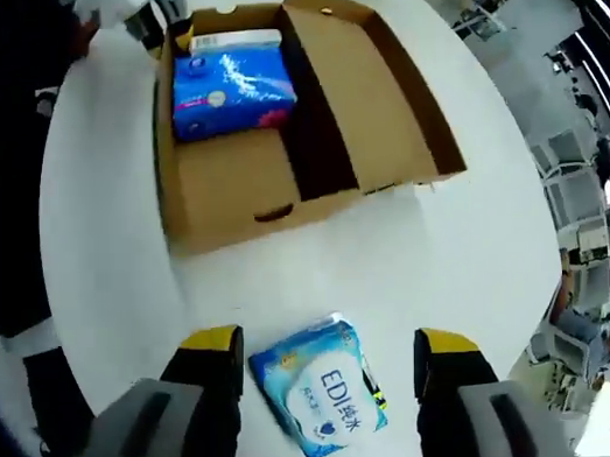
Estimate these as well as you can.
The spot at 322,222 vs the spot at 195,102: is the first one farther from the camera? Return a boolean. True
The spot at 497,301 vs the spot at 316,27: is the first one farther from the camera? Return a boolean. True
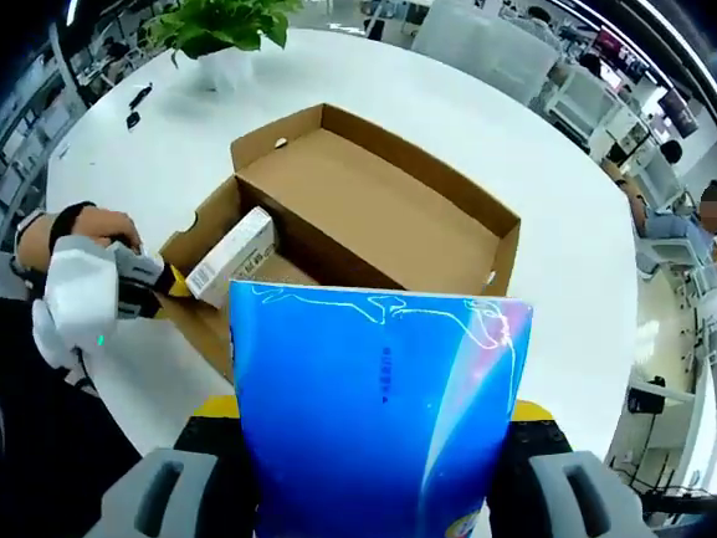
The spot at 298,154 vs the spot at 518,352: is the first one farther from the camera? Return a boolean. True
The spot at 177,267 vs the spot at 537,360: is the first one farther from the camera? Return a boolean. False
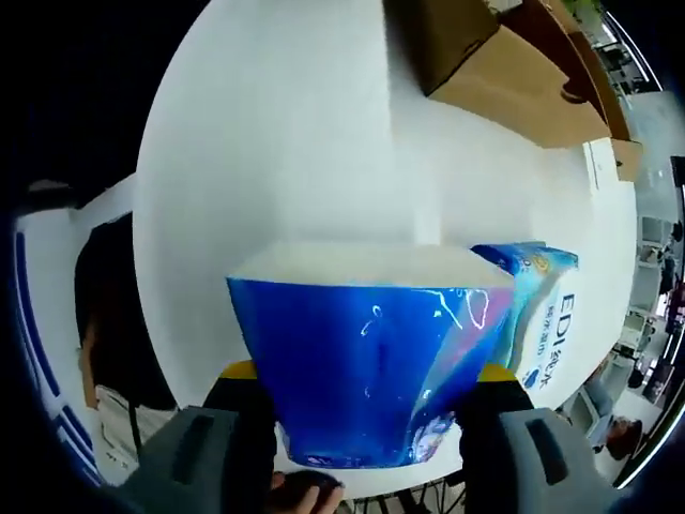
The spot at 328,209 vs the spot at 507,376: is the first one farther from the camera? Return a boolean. True
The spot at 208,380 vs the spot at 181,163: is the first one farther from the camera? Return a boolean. True
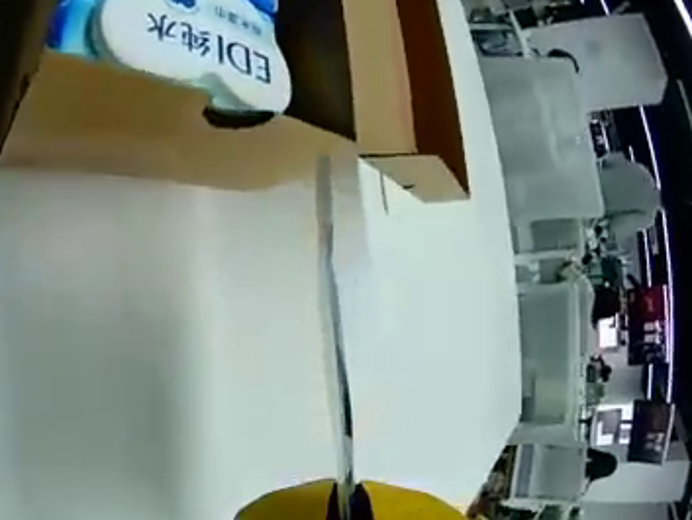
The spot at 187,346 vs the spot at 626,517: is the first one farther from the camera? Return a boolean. False
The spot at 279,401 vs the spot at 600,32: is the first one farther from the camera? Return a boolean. False
